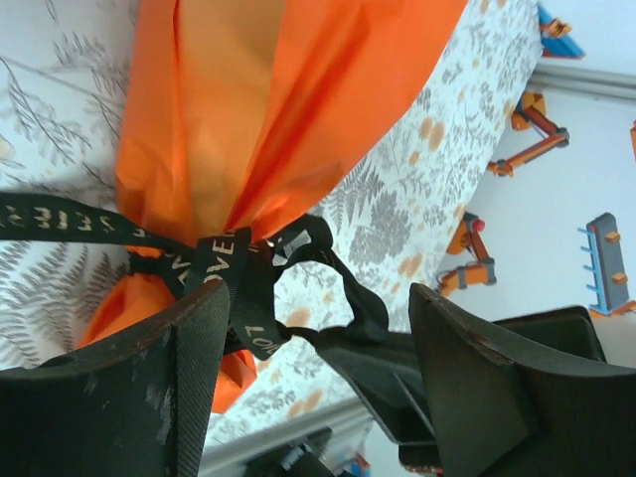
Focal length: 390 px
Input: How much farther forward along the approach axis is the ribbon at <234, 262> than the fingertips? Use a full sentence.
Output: The gripper's remaining advance to be level with the ribbon at <234, 262> is 1.1 inches.
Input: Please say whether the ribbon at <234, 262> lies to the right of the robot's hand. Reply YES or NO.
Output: NO.
